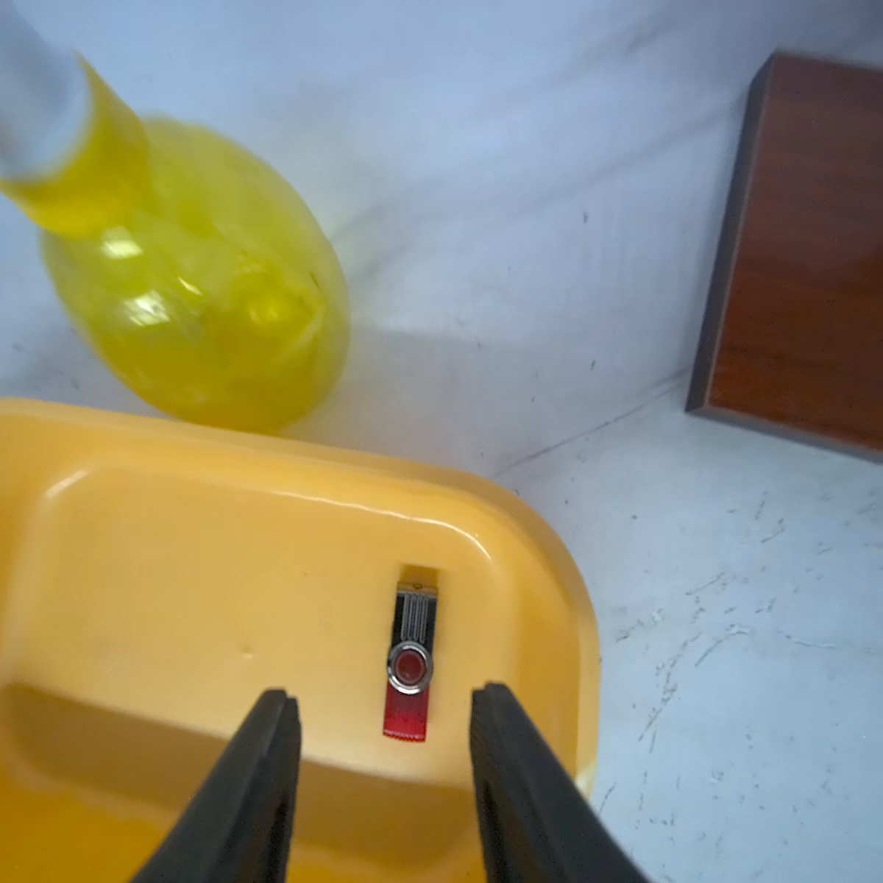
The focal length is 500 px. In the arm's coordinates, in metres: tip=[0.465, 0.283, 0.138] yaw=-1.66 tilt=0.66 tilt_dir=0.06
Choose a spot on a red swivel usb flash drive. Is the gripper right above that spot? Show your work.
Red swivel usb flash drive: at (411, 661)
Spot straight below the gripper: (411, 621)
Error right in the image ≈ 0.000 m
Error up in the image ≈ -0.014 m
Image right, in the arm's axes = (cos(yaw), sin(yaw)) = (cos(-1.66), sin(-1.66)) = (-0.089, -0.996)
Image up, in the arm's axes = (-sin(yaw), cos(yaw)) = (0.996, -0.089)
Move = error right × image right + error up × image up = 0.000 × (-0.089, -0.996) + (-0.014) × (0.996, -0.089) = (-0.014, 0.001) m
Target = tip + move = (0.465, 0.283) + (-0.014, 0.001) = (0.451, 0.284) m
Distance to move = √((-0.014)² + 0.001²) = 0.014 m
Lined up (within 0.02 m)? 0.014 < 0.02, so yes
